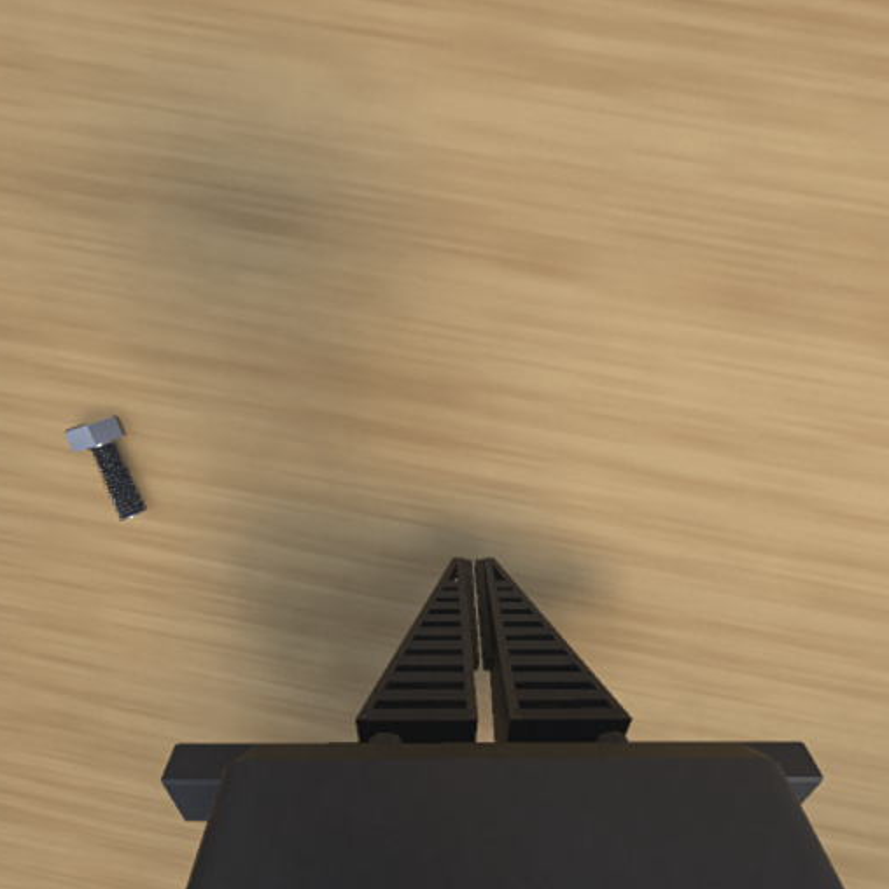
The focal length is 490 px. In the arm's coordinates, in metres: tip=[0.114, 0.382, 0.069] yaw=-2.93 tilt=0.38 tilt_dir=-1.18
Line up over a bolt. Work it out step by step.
Bolt: at (109, 462)
Spot straight below the gripper: (472, 526)
Gap right in the picture: about -0.105 m
Gap up in the picture: about 0.021 m
Picture right, in the arm's axes = (cos(yaw), sin(yaw)) = (cos(-2.93), sin(-2.93)) = (-0.978, -0.210)
Picture up, in the arm's axes = (-sin(yaw), cos(yaw)) = (0.210, -0.978)
Move = gap right * picture right + gap up * picture up = -0.105 * (-0.978, -0.210) + 0.021 * (0.210, -0.978) = (0.107, 0.002) m
New position = tip + move = (0.114, 0.382) + (0.107, 0.002) = (0.221, 0.384) m
Length of the move = sqrt(0.107^2 + 0.002^2) = 0.107 m
Lined up to begin with (within 0.02 m)? 0.107 >= 0.02, so no
